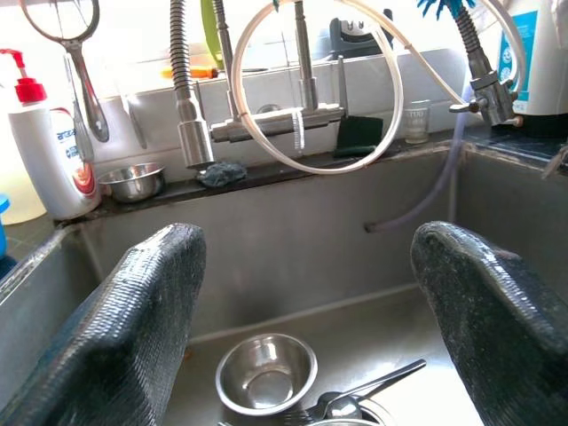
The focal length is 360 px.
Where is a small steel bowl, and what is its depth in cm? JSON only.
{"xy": [133, 184], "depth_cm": 43.9}
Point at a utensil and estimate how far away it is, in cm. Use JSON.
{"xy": [69, 22], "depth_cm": 41.4}
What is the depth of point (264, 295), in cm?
52.8
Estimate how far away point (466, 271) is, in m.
0.075
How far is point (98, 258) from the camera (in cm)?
45.4
